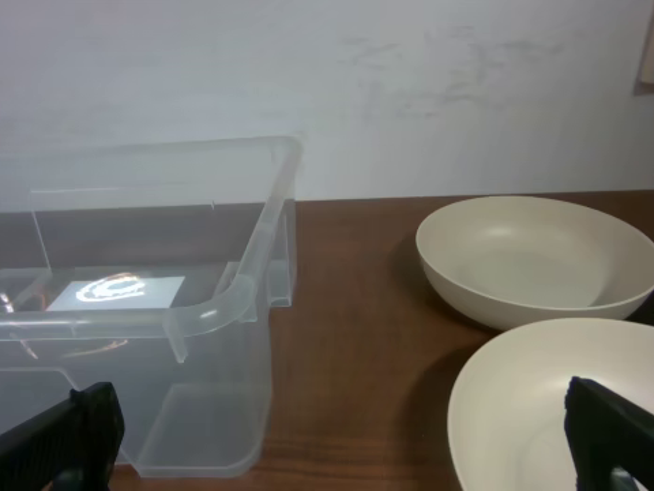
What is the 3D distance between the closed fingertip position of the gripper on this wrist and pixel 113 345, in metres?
0.153

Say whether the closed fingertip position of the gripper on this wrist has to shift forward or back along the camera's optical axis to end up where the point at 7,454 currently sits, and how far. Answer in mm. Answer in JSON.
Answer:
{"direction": "back", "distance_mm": 26}

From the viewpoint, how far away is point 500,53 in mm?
525

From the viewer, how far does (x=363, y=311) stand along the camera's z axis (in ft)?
1.304

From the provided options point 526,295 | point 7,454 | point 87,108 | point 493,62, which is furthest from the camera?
point 87,108

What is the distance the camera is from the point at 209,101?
0.582m

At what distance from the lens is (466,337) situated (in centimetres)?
35.8

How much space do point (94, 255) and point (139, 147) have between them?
0.144 metres

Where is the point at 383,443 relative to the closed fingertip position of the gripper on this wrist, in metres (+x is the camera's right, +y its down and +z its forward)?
(0.035, 0.092, 0.185)

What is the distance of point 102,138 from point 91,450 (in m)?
0.620

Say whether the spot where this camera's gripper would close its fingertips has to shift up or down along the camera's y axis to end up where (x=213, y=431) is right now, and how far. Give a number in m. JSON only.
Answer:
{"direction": "down", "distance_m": 0.069}

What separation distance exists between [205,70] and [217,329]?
1.505 ft

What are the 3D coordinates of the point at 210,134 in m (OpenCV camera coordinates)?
(-0.158, -0.151, 0.603)

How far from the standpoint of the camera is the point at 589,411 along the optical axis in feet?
0.263

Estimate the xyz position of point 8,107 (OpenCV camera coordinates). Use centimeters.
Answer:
(-43.2, -18.8, 59.9)

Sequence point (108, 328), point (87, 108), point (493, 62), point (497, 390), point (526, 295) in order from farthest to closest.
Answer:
point (87, 108)
point (493, 62)
point (526, 295)
point (497, 390)
point (108, 328)

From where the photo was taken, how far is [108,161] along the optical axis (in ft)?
1.420

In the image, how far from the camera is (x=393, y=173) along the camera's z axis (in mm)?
606

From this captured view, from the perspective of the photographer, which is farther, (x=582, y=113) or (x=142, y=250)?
(x=582, y=113)

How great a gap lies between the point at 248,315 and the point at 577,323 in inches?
8.55

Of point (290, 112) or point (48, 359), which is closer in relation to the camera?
point (48, 359)

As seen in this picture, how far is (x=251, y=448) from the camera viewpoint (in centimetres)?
26.5

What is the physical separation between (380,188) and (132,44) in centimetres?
36.9

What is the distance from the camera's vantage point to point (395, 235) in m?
0.516

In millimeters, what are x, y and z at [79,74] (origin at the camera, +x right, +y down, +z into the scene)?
(-322, -223, 576)

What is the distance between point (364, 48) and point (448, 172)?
0.196 meters
